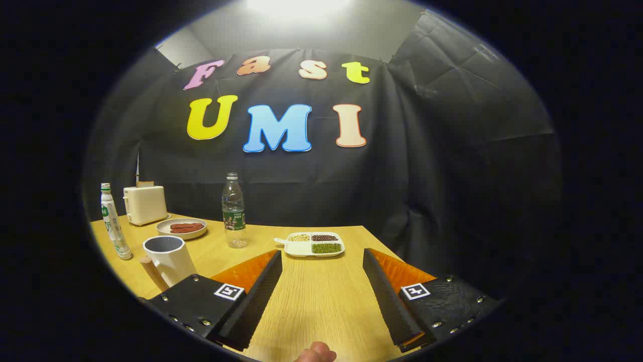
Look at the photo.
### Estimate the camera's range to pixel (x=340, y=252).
37.6 cm

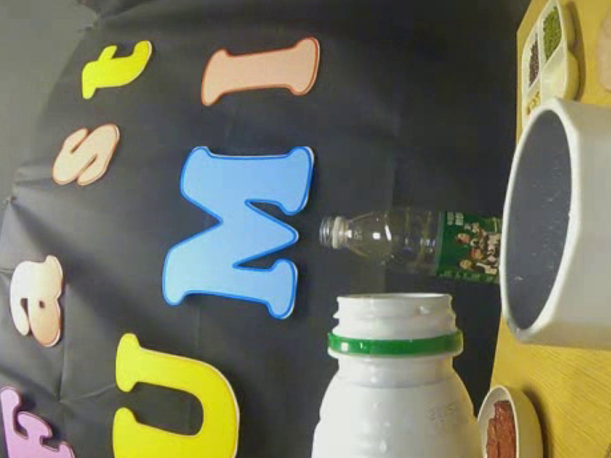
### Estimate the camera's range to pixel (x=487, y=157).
79.4 cm

